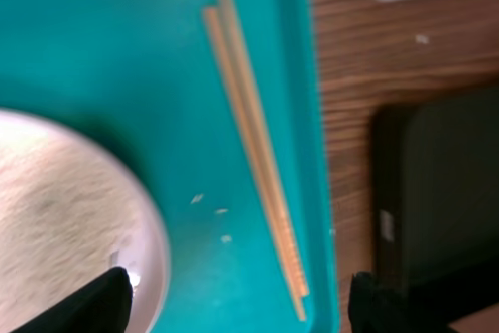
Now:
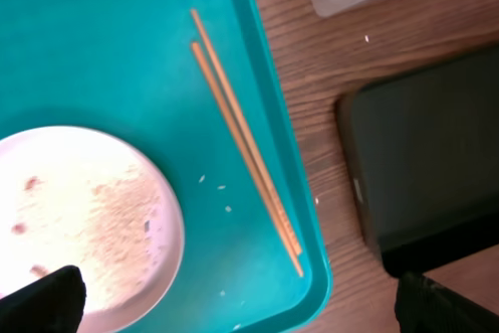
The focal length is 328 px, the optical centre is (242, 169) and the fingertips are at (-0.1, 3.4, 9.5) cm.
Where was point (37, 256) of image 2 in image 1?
out of view
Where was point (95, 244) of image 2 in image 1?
[35, 284]
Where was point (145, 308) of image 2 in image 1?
out of view
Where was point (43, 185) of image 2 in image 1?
out of view
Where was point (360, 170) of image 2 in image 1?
[399, 205]
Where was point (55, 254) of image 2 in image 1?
out of view
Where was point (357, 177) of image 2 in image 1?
[391, 210]
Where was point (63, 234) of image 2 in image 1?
out of view
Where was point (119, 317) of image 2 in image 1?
out of view
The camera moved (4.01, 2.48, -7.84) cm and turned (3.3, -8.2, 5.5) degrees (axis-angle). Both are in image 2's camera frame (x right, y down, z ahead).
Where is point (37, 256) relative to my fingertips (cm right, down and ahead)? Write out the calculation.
In image 1: out of view, so can't triangulate
Estimated depth ≈ 28.0 cm
Right of the camera ≈ -17.7 cm
Down from the camera ≈ 7.5 cm
Offset = (right, down, depth) − fingertips = (-17.7, 7.5, 28.0) − (-0.1, 3.4, 9.5) = (-17.6, 4.1, 18.5) cm
Is that point where the fingertips would close? no
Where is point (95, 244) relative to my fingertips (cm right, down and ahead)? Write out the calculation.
In image 1: (35, 284)
Lens distortion: small
With the camera's turn undone = (35, 284) rotated by (-3.3, 8.2, -5.5) degrees = (104, 313)
Shift in y = 313 − 244 = 69 px
Pixels from centre = 313 − 169 = 144 px
Depth = (focal length × move down − pixels from centre × move ahead) ÷ shift = (328 × 2.48 − 144 × (-7.84)) ÷ 69 = (813.44 − (-1128.96)) ÷ 69 = 1942.4 ÷ 69 = 28.2 cm
Right of the camera = (x − centre x) × depth ÷ focal length = (95 − 242) × 28.2 ÷ 328 = -12.6 cm
Down from the camera = (y − centre y) × depth ÷ focal length = (244 − 169) × 28.2 ÷ 328 = 6.4 cm
Offset = (right, down, depth) − fingertips = (-12.6, 6.4, 28.2) − (-0.1, 3.4, 9.5) = (-12.5, 3.0, 18.7) cm
Is that point where the fingertips would close? no
